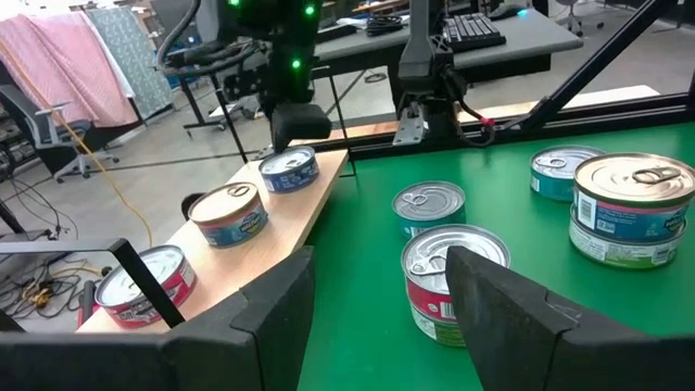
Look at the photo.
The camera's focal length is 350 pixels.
Q1. How far from the camera would you say the blue-sided can @ (288, 168) is?
[A] 48.6 centimeters
[B] 105.2 centimeters
A1. A

Q2. With 20 centimeters more along my pointing direction, would I still be short of the tuna tin @ (428, 202)?
[A] Yes
[B] No
A2. A

Q3. Side offset from my fingertips to the blue-sided can @ (288, 168)?
[A] left 9.8 centimeters
[B] right 9.8 centimeters
A3. A

Q4. The tuna tin @ (428, 202) sideways from the fingers: how far?
[A] right 8.1 centimeters
[B] left 8.1 centimeters
A4. A

